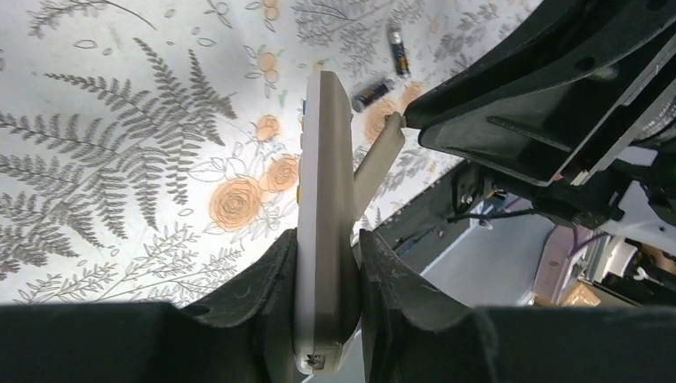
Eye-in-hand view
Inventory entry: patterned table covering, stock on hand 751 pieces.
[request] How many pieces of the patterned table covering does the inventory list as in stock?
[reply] The inventory lists 751 pieces in stock.
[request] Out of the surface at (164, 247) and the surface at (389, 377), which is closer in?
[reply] the surface at (389, 377)
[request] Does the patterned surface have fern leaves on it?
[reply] Yes, there are fern leaves printed on the surface.
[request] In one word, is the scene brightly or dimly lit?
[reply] Brightly
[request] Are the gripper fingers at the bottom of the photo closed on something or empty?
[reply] They are closed around a long, pale grey object.
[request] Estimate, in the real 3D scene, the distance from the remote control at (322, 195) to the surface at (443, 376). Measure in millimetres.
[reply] 92 mm
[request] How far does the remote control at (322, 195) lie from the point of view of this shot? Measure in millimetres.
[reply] 135 mm
